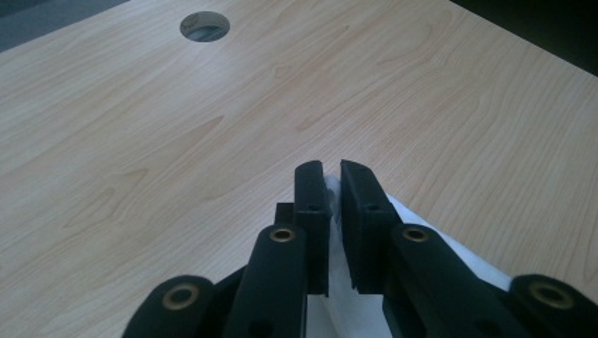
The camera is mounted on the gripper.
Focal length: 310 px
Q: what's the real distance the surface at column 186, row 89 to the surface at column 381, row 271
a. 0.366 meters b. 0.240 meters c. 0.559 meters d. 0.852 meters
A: b. 0.240 meters
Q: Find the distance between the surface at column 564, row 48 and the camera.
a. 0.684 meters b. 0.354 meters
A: b. 0.354 meters
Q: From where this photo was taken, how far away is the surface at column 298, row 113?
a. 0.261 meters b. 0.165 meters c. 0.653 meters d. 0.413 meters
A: a. 0.261 meters
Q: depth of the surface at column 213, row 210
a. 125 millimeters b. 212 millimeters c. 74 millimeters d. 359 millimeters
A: b. 212 millimeters
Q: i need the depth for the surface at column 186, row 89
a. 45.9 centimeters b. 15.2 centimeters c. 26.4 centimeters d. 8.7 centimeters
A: c. 26.4 centimeters
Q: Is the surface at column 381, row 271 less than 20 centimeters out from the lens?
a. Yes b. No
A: a. Yes
